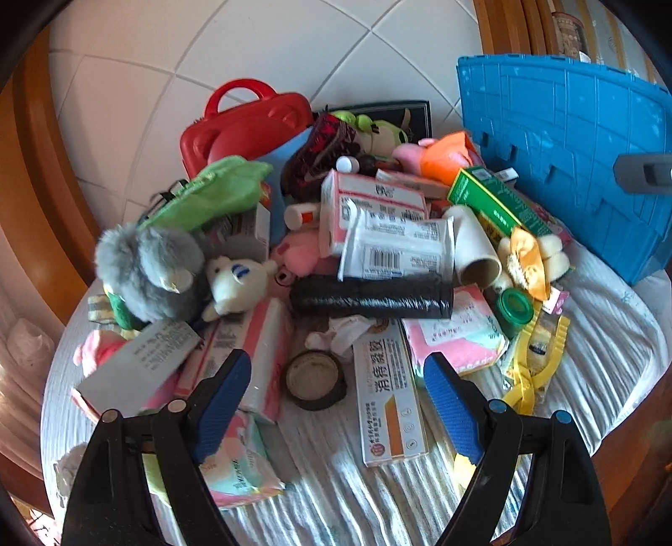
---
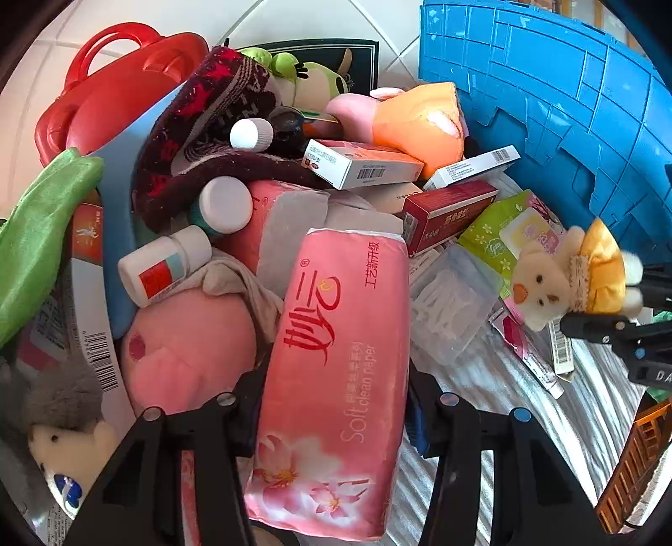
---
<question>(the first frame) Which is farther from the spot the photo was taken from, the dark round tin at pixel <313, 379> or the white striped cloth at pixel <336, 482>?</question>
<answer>The dark round tin sits farther back.</answer>
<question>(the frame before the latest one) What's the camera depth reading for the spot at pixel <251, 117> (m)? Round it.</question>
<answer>The spot at pixel <251, 117> sits about 0.41 metres away.</answer>
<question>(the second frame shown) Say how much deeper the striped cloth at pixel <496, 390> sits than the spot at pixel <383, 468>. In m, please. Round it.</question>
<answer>0.08 metres, approximately.</answer>
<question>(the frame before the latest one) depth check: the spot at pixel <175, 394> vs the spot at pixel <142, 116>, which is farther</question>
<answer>The spot at pixel <142, 116> is the more distant one.</answer>
